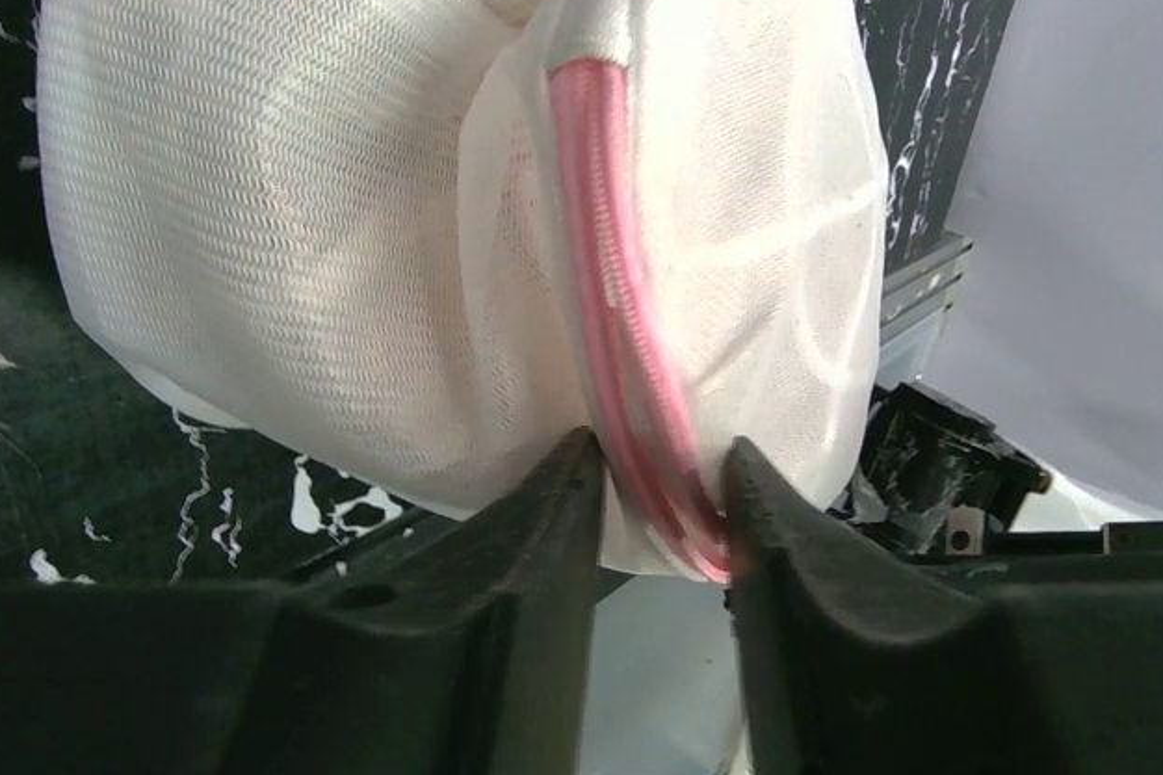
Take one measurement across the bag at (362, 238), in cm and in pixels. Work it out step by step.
True span ≈ 15.4 cm
Edges: (52, 238), (879, 238)
Span in the image = 879 - 52 = 827 px
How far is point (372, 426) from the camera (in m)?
0.137
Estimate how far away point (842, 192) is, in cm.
16.1
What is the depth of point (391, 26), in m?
0.121
